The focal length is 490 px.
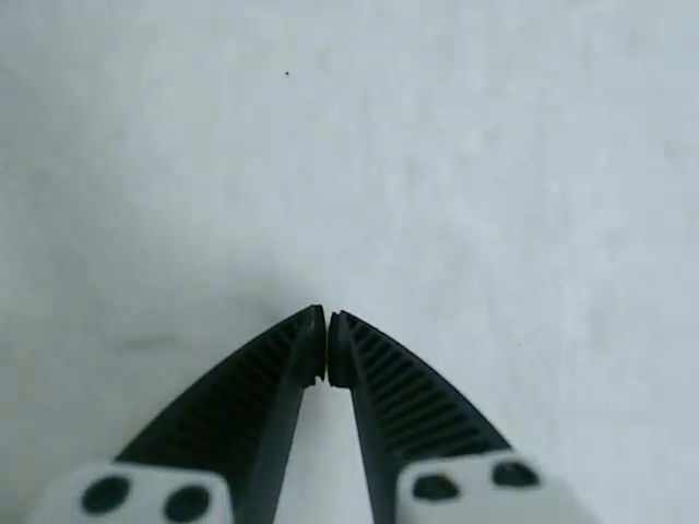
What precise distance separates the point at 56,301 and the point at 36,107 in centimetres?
5.4

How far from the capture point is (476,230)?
0.145 meters

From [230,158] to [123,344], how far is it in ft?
0.192

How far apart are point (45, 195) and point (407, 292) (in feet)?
0.338

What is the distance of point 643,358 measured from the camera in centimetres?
14.8

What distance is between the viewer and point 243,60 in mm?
143

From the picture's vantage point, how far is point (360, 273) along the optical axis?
141mm

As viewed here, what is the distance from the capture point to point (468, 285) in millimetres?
144

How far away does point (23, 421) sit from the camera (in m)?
0.130

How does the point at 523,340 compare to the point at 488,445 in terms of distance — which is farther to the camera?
the point at 523,340

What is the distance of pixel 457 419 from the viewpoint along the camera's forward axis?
9.3cm

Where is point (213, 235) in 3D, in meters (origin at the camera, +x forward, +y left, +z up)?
(0.138, 0.041, 0.008)

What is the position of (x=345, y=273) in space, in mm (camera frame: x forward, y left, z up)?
(141, 4, -3)

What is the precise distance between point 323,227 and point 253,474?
0.075 meters

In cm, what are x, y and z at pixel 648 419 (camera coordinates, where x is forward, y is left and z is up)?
(14.6, -8.5, -4.7)

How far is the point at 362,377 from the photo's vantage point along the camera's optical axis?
105 mm

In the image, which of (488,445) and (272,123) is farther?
(272,123)

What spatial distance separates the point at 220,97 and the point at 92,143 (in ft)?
0.122

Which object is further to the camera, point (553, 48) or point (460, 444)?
point (553, 48)

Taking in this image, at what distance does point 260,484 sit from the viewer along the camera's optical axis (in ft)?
0.278
